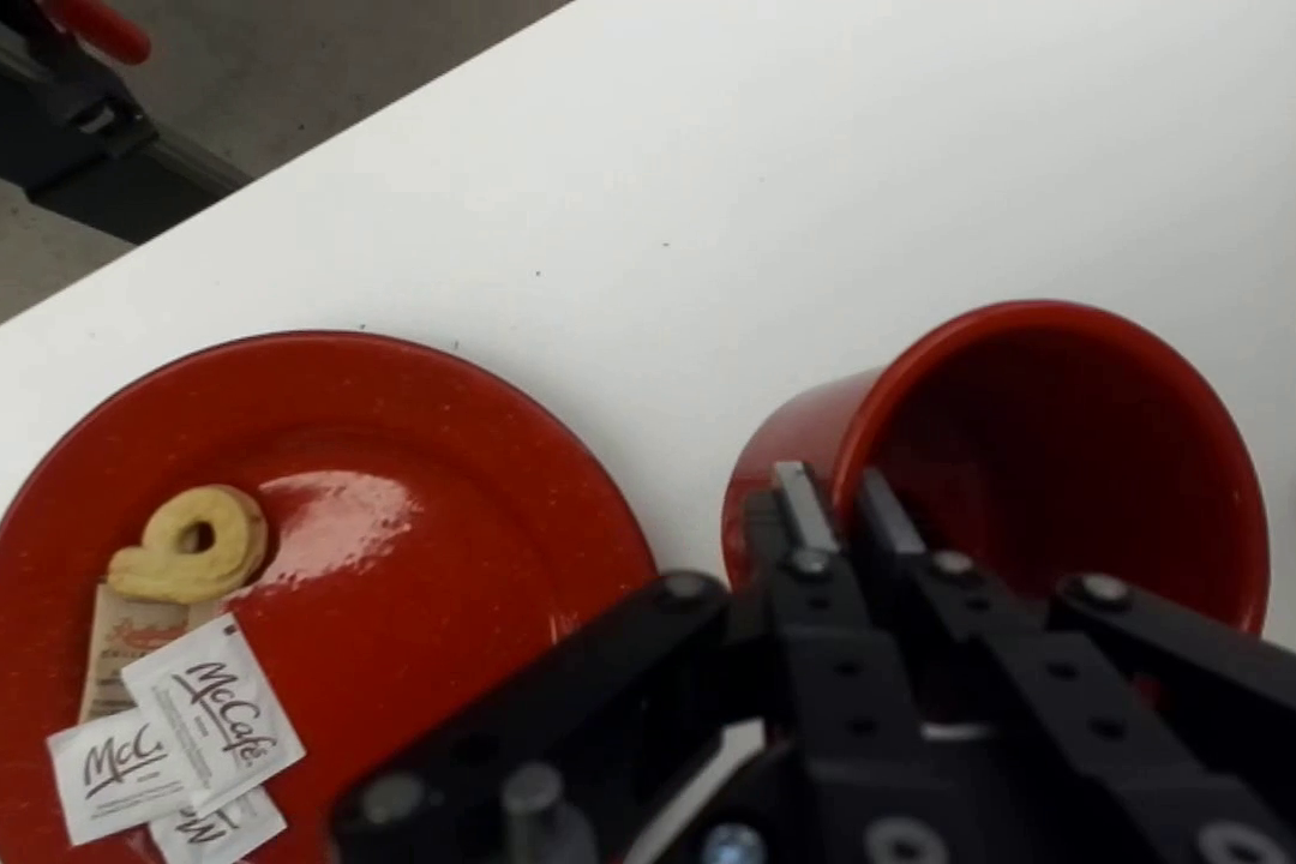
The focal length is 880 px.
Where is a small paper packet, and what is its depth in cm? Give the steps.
Pixel: (199, 688)
Edges: (174, 641), (252, 788)
Span in the image = sqrt((252 - 174)^2 + (788 - 641)^2) = 166 px
Physical span ≈ 6.3 cm
Depth = focal length * physical span / span in the image = 880 * 6.3 / 166 = 33.4 cm
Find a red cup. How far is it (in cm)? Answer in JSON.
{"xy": [1042, 427], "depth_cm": 20.8}
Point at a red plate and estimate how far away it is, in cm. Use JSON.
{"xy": [461, 544], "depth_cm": 33.9}
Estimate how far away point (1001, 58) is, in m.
0.352
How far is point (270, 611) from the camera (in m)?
0.339
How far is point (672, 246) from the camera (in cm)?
34.8
